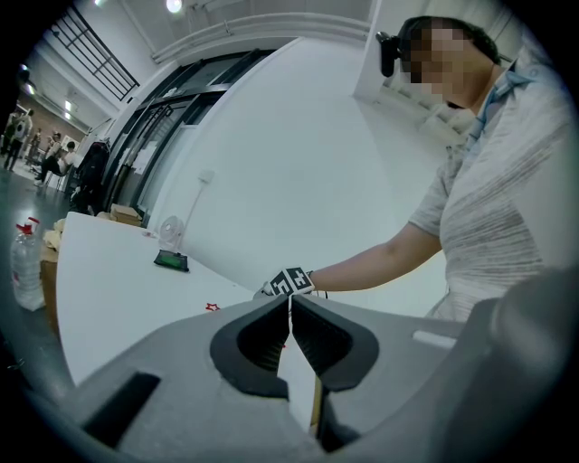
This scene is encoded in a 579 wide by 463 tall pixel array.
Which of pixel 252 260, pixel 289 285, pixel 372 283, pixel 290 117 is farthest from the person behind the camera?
pixel 290 117

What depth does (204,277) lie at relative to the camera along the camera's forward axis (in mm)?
513

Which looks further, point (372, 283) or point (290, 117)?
point (290, 117)

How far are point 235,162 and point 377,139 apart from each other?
1.021 meters

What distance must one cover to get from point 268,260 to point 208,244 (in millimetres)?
374

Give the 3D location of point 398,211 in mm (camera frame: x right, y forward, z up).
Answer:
(680, 727, 117)

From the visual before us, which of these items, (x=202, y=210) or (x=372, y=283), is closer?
(x=372, y=283)

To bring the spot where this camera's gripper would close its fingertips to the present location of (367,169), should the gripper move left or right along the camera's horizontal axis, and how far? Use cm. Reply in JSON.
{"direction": "right", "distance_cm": 48.5}

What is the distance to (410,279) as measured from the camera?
66.2cm

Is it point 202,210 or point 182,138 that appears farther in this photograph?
point 182,138

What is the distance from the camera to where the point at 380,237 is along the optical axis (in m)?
0.708

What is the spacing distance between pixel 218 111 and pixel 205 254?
1191 millimetres

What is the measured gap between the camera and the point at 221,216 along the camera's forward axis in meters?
0.756

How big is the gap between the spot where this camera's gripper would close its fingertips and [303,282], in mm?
164

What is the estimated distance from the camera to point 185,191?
2.590 ft

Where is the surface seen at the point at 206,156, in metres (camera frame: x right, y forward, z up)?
(-0.600, 0.822, 0.522)

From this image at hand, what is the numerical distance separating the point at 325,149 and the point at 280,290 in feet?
2.825

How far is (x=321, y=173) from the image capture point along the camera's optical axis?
2.519 ft

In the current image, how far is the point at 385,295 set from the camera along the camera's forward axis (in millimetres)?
654

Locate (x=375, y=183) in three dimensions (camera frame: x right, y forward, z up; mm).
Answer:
(535, 753, 293)

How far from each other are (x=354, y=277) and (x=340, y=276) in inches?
1.31

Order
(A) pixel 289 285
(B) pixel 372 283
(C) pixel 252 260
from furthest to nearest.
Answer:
1. (C) pixel 252 260
2. (B) pixel 372 283
3. (A) pixel 289 285

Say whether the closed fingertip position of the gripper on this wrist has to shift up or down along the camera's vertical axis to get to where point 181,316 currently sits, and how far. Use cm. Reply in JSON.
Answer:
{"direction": "down", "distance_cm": 15.2}

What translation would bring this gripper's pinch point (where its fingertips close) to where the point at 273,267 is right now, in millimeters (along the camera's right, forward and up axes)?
(-97, 590, -145)

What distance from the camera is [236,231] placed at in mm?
738

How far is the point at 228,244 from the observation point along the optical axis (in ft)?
2.388

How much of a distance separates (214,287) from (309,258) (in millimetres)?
464
